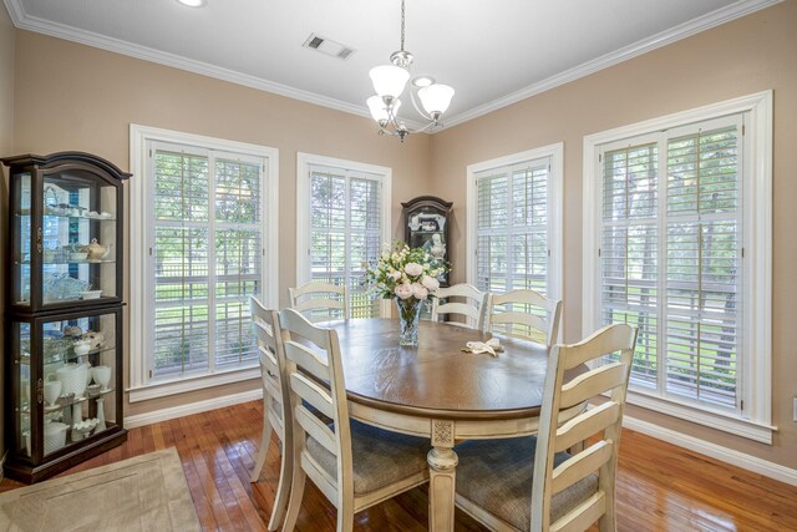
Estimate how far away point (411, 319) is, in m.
2.094
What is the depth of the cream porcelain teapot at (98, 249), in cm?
256.1
